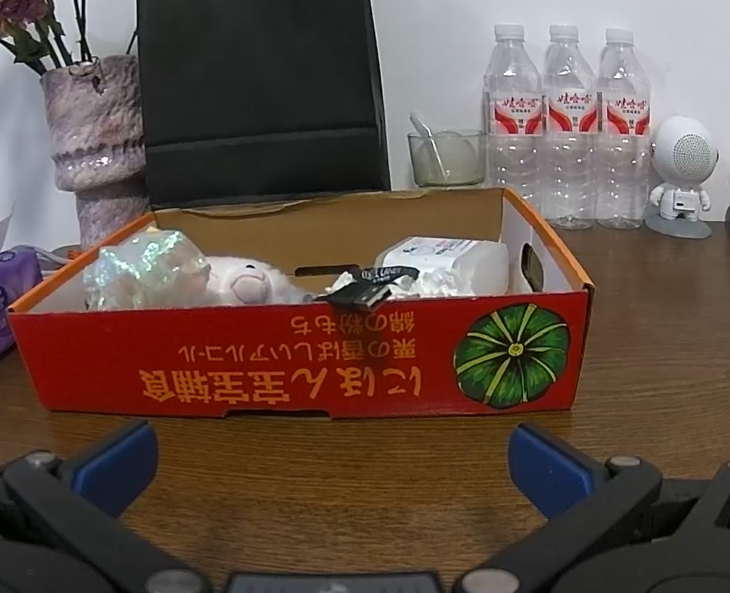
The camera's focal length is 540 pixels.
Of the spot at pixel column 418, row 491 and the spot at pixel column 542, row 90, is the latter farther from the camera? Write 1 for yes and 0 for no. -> 1
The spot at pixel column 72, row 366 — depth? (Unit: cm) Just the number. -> 27.8
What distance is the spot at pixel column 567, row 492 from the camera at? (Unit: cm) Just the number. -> 10.0
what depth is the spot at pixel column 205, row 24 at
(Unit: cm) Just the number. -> 48.1
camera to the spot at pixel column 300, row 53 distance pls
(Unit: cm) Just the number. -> 47.7
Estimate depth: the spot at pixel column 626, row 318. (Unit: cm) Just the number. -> 36.2
